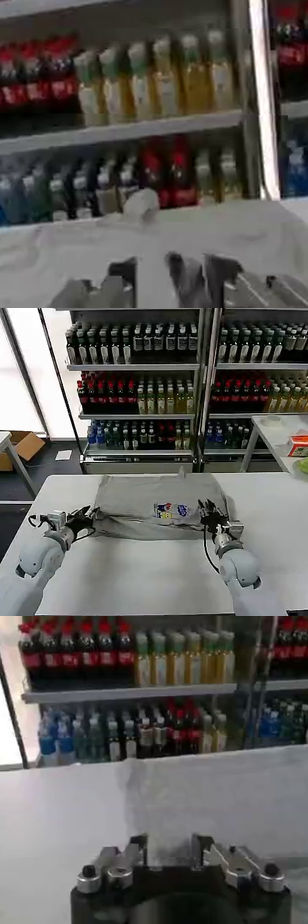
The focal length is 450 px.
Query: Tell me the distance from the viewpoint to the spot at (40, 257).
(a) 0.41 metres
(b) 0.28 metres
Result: a
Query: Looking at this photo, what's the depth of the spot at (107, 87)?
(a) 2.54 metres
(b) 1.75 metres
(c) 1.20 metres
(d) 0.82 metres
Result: c
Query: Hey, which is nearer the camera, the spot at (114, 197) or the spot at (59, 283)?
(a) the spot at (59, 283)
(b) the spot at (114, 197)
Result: a
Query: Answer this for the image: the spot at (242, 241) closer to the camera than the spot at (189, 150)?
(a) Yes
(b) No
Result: a
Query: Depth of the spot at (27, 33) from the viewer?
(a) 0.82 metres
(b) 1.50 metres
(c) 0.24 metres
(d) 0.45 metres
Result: b
